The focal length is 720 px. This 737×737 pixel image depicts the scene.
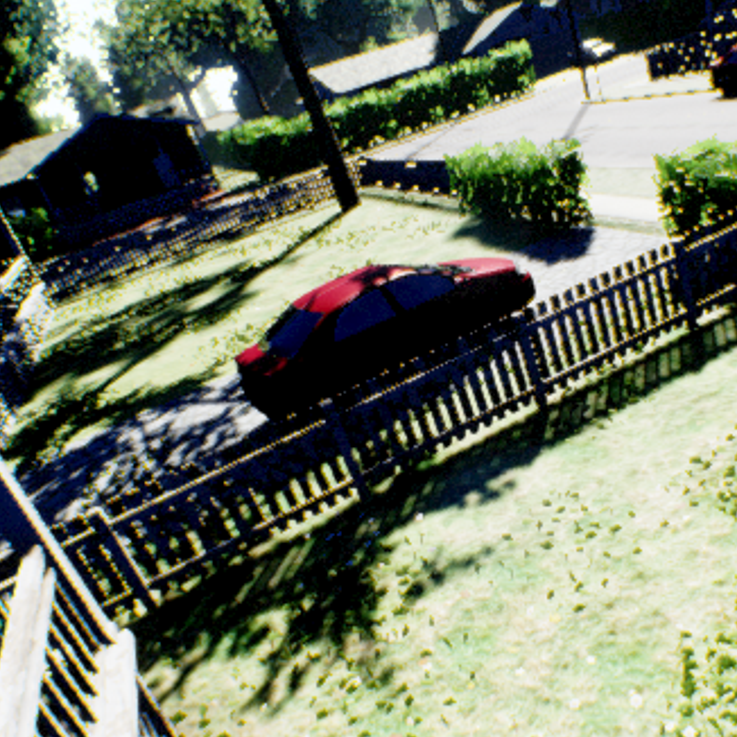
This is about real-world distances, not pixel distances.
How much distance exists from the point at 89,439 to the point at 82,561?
6340 millimetres

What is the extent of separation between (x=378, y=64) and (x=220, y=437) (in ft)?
187

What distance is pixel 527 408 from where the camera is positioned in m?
9.11

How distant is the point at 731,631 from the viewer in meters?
4.99

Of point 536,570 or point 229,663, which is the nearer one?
point 536,570

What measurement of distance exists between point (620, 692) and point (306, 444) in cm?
437

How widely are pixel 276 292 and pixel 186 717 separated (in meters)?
13.9

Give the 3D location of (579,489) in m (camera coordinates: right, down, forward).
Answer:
(2.20, 1.25, 7.19)

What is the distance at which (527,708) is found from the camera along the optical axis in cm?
514

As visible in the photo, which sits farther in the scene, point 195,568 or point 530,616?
point 195,568

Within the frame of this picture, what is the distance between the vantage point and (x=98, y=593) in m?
8.00

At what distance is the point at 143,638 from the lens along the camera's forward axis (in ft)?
25.2

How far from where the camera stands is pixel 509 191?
16631 millimetres

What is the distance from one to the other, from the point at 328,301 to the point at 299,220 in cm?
1921

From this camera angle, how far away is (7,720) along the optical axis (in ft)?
12.7

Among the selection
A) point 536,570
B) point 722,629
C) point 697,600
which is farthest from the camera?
point 536,570

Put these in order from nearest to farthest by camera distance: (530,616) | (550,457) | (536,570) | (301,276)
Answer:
(530,616), (536,570), (550,457), (301,276)

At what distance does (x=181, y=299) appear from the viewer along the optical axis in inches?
886

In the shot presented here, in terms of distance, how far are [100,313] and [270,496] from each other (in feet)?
59.7

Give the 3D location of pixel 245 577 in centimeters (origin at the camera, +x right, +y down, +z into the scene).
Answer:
(-125, 224, 804)

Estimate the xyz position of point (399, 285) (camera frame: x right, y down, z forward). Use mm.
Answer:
(520, -1229, 10831)

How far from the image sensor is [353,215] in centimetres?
2621

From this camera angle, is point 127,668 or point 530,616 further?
point 530,616
